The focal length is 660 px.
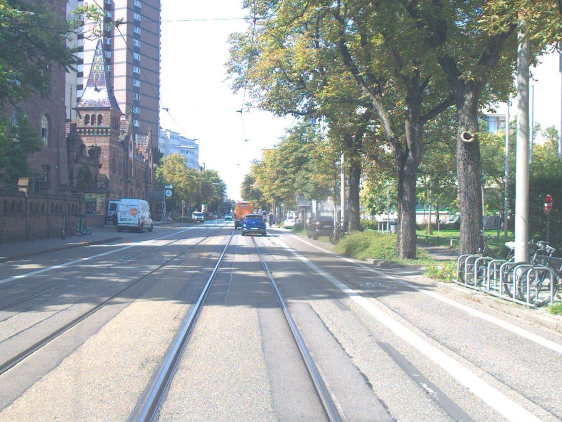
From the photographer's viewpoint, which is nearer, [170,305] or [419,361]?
[419,361]

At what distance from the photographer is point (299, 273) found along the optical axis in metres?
17.0

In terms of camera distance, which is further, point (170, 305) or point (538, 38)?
point (170, 305)

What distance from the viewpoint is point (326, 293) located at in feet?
42.0

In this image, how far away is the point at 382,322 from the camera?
9402mm

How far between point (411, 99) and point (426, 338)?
15.3 m

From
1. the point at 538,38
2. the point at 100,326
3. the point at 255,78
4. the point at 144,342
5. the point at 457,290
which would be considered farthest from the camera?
the point at 255,78

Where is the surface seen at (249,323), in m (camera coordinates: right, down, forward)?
(-0.44, 1.49, 9.14)

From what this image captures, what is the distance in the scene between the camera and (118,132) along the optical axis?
72.7 metres

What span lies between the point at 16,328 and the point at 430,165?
37.9m

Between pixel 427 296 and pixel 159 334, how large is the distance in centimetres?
645

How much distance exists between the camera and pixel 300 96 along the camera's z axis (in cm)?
3311

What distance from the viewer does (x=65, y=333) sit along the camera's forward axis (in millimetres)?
8069

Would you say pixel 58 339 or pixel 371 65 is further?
pixel 371 65

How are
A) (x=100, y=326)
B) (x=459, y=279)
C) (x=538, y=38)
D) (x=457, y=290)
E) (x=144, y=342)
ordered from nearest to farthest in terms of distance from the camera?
(x=144, y=342) < (x=100, y=326) < (x=538, y=38) < (x=457, y=290) < (x=459, y=279)

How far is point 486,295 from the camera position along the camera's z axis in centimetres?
1310

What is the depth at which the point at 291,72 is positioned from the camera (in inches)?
1041

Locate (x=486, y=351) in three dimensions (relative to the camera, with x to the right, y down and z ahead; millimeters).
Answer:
(2399, 1563, 7790)

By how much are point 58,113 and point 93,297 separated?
43139 mm

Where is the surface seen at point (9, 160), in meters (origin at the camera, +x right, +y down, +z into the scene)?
(-13.49, -2.41, 31.87)

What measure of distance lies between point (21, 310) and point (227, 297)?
11.9 ft

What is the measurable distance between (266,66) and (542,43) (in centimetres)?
1592

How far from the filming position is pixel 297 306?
10.9 m
